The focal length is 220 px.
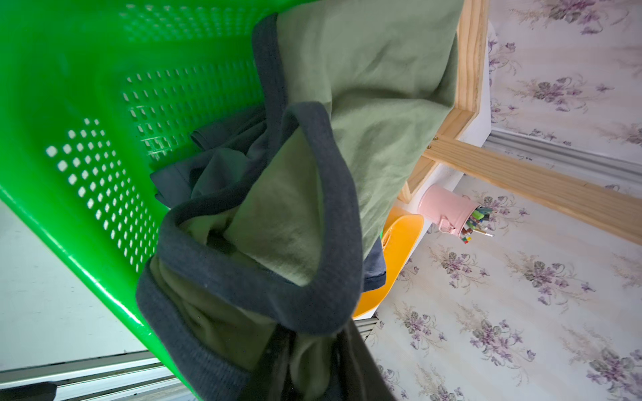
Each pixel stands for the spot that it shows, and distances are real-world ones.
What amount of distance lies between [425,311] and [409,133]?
2.557ft

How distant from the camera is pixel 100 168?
0.465 ft

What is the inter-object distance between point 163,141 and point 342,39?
16.5cm

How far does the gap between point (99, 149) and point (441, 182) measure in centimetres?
70.8

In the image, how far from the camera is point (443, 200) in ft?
1.883

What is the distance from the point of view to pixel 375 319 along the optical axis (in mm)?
836

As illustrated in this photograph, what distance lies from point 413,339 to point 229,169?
85.7 cm

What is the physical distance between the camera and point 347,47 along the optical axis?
0.145 m

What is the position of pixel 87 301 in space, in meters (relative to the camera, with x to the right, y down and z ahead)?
(-0.223, 0.094, 0.218)

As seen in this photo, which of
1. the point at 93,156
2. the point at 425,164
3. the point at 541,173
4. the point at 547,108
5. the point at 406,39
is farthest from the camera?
the point at 547,108

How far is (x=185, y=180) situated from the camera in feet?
0.648

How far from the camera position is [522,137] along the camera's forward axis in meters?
0.720

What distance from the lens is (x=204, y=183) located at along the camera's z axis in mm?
180

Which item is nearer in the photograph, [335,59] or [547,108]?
[335,59]

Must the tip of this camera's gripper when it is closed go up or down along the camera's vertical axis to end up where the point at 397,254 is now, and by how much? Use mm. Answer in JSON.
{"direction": "down", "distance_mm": 79}

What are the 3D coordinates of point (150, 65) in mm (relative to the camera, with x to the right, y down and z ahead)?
(-127, -95, 172)

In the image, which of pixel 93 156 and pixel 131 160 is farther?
pixel 131 160

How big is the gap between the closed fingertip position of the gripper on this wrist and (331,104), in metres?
0.121

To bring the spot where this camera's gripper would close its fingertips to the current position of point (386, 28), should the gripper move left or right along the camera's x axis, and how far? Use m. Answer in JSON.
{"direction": "right", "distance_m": 0.047}

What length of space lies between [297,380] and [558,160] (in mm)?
950

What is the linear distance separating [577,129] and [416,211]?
0.449 metres

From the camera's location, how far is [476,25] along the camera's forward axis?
0.341 meters

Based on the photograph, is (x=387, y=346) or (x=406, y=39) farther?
(x=387, y=346)

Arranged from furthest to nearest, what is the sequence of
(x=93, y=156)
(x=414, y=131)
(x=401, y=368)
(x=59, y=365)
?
(x=401, y=368) → (x=59, y=365) → (x=414, y=131) → (x=93, y=156)

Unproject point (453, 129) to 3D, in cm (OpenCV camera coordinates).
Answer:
(27.8, -13.1, 45.7)

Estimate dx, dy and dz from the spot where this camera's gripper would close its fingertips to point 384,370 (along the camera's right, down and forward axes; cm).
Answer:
(23.9, 51.9, 69.8)

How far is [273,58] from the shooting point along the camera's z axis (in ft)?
0.462
